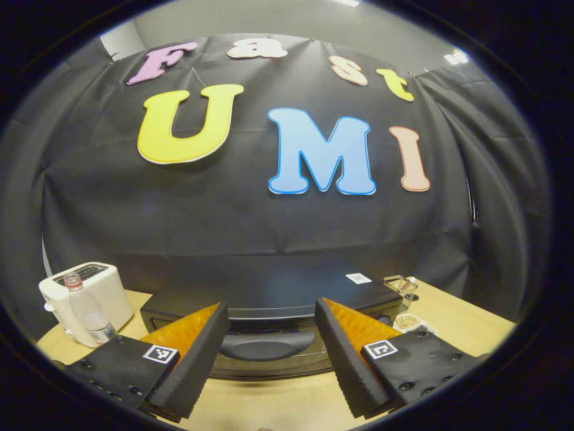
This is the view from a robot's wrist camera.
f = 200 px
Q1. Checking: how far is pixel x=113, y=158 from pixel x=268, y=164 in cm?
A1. 53.3 cm

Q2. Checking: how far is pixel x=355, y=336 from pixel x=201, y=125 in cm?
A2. 64.5 cm

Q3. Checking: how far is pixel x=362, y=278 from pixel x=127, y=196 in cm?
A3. 66.5 cm

